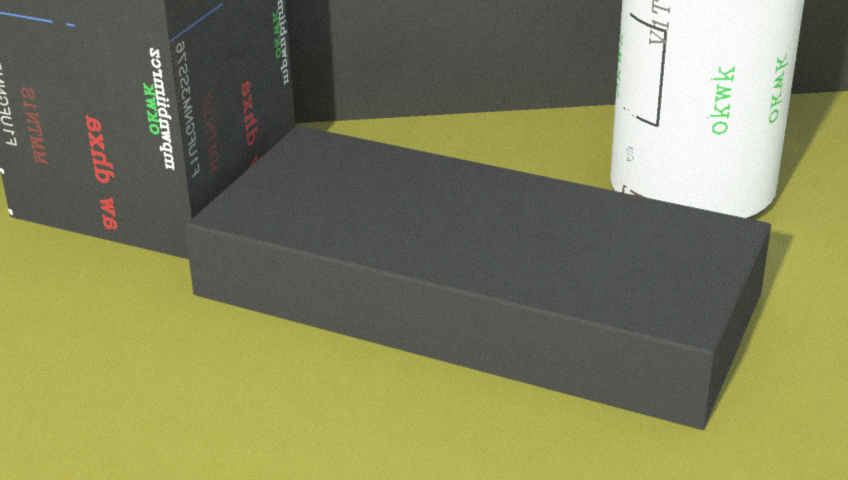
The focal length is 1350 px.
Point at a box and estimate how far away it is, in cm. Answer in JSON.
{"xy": [488, 269], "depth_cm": 36.1}
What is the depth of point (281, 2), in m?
0.43
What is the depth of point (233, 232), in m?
0.38
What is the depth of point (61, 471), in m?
0.33
